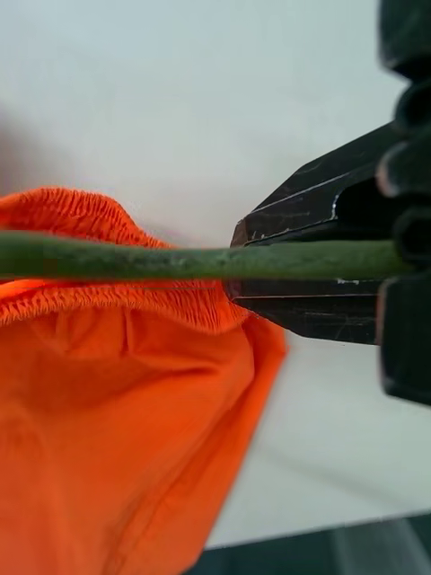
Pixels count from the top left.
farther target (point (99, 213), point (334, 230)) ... Point (99, 213)
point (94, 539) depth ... 6.2 in
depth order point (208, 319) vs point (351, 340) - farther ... Point (208, 319)
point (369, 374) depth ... 7.3 in
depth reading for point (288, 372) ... 7.3 in
